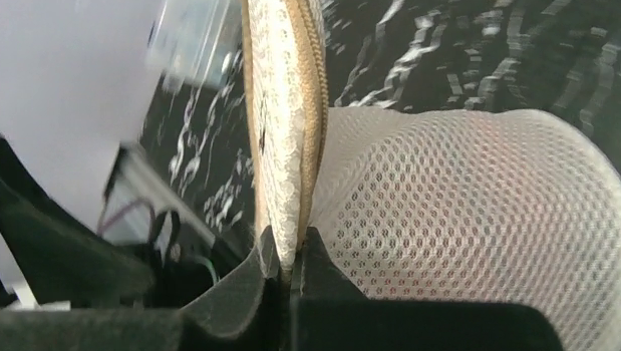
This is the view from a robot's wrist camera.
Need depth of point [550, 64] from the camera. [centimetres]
roughly 28.3 centimetres
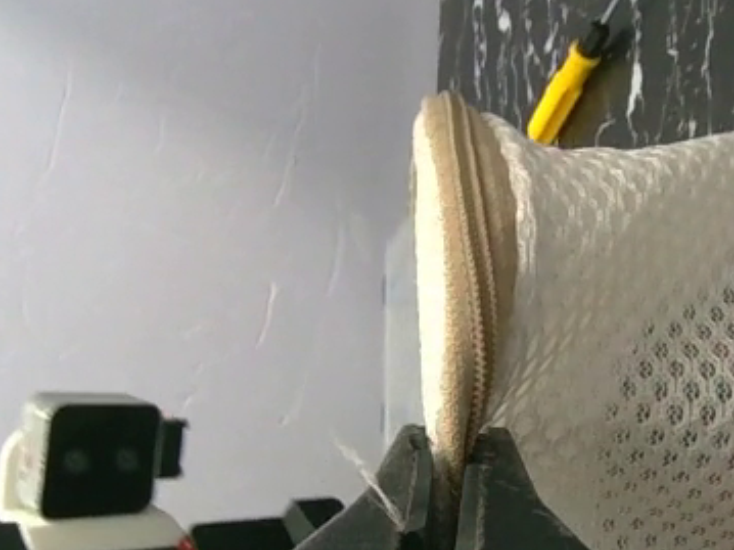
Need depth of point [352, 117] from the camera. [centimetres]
roughly 85.8 centimetres
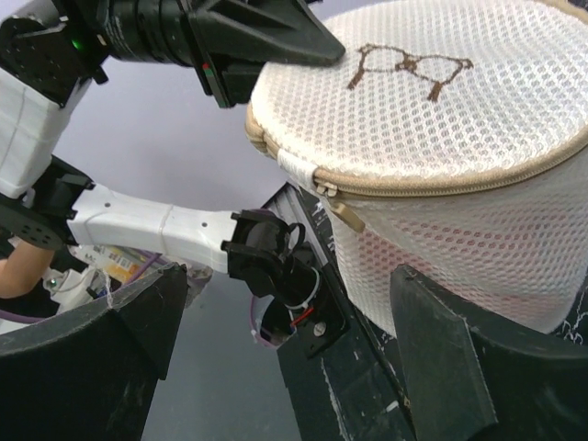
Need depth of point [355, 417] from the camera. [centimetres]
roughly 39.7 centimetres
